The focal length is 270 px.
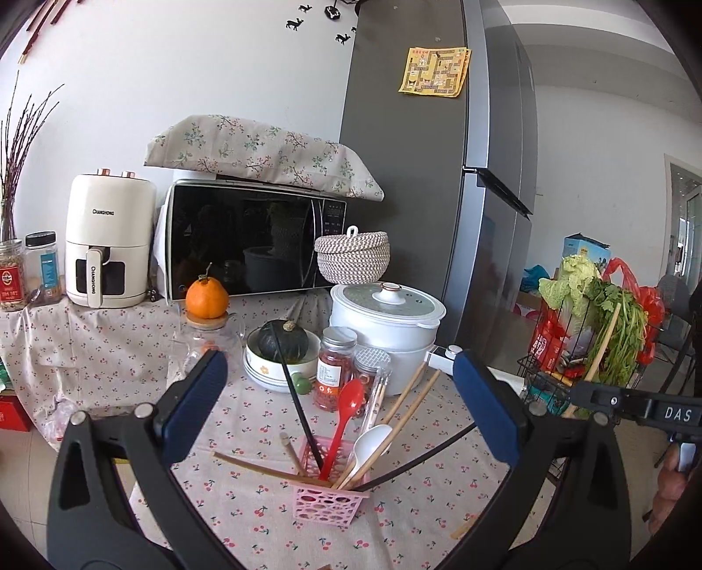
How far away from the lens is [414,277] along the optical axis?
0.77m

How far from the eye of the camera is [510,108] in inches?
25.56

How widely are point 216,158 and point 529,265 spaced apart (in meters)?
2.86

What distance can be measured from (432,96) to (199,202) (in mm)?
711

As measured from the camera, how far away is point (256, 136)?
1.617 feet

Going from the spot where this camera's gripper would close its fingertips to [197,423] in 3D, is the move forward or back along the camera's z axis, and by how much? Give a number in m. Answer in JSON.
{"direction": "back", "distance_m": 0.055}

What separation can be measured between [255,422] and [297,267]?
1.319 ft

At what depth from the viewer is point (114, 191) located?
390 mm

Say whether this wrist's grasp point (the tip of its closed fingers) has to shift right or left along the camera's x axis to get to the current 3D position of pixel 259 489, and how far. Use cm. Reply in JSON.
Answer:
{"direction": "left", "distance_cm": 10.2}

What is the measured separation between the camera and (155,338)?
0.51 meters

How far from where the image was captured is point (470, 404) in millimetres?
87

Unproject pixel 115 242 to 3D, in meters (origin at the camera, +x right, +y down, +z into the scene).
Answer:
(-0.467, -0.069, 0.418)

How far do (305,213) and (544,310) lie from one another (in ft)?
1.97

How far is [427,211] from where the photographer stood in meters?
0.72

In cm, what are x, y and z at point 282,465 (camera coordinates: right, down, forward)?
(-7.8, 26.5, 30.2)

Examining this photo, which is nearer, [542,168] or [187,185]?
[187,185]

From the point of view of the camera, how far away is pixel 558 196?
198.3 cm

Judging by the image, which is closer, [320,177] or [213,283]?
[213,283]

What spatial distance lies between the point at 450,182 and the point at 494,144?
0.17 meters

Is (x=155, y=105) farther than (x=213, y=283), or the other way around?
(x=155, y=105)

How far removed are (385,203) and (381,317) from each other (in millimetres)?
506

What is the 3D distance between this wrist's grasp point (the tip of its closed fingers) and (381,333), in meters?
0.33

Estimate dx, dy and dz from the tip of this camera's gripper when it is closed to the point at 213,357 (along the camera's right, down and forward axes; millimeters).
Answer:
(-50, -2, -34)

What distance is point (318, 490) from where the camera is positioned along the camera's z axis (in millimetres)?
192

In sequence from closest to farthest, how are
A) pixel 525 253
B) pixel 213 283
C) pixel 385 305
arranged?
pixel 213 283 < pixel 385 305 < pixel 525 253

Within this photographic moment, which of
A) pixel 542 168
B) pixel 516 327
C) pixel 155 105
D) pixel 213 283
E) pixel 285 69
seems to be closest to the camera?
pixel 213 283

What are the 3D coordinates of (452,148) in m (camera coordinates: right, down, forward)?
(0.312, -0.350, 0.639)
